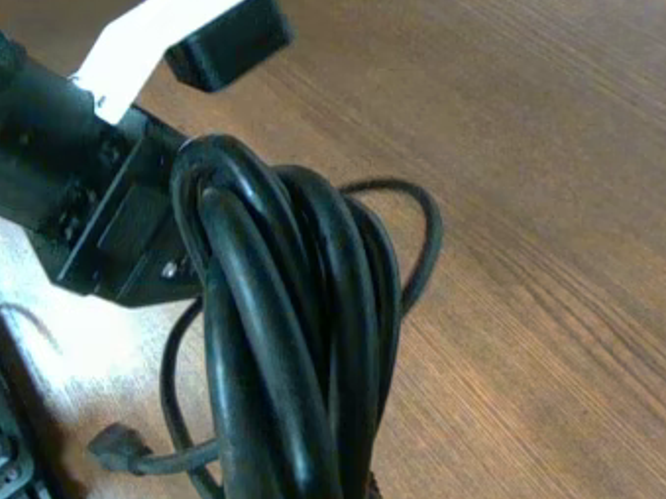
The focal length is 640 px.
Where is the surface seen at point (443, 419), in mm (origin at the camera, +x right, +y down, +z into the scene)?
(69, 107, 396)

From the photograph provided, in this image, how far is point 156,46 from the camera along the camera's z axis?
0.785 feet

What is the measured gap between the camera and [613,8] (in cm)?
54.4

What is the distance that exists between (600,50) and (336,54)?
22.3 cm

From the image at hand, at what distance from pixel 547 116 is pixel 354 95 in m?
0.161

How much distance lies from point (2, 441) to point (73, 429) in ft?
0.157

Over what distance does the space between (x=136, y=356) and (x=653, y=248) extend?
37.1 cm

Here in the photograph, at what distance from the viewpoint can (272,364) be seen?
0.075 meters

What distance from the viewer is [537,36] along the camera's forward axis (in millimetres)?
547

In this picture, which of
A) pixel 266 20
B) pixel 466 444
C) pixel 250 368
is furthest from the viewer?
pixel 466 444

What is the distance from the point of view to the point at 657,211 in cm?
43.7

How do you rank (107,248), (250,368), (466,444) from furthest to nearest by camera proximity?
(466,444), (107,248), (250,368)

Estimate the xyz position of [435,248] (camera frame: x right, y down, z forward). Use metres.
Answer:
(0.072, 0.000, 0.453)

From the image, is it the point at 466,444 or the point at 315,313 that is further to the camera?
the point at 466,444

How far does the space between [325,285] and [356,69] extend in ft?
1.688

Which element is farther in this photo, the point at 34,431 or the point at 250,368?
the point at 34,431

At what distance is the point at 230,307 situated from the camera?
0.258ft

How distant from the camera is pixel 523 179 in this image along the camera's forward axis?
47.5 cm

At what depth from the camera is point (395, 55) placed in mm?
573

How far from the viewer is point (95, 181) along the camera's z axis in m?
0.232

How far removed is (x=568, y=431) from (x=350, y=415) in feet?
1.097

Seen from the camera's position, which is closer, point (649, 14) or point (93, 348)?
point (93, 348)

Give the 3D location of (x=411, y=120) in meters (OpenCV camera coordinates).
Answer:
(0.064, -0.105, 0.530)
